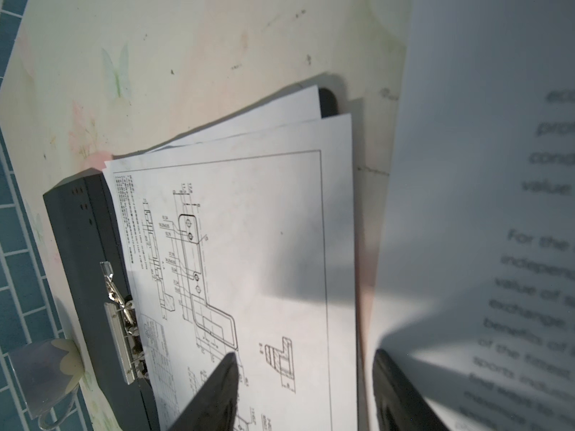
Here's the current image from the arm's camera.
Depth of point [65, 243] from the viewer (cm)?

34.2

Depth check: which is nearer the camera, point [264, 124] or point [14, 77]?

point [264, 124]

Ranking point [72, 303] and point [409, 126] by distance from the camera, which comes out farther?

point [72, 303]

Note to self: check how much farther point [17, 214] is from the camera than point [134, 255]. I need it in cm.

33.5

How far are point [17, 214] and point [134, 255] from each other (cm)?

55.4

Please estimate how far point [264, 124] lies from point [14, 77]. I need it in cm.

44.4

